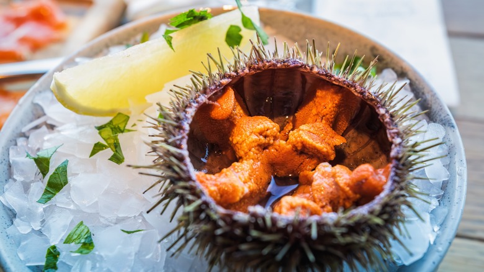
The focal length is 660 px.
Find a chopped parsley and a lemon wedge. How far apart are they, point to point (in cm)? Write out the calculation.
Chopped parsley: at (112, 137), depth ≈ 20.5 cm
Lemon wedge: at (146, 68), depth ≈ 20.8 cm
Gap in the image plane ≈ 2.4 cm
Depth gap = 20.8 − 20.5 = 0.3 cm
Straight-line distance = √(gap in the image plane² + depth gap²) = √(2.4² + 0.3²) = 2.4 cm
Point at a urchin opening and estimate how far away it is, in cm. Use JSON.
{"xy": [288, 143], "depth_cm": 18.7}
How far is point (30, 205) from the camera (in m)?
0.194
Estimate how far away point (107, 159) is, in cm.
20.2
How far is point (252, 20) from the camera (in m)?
0.222
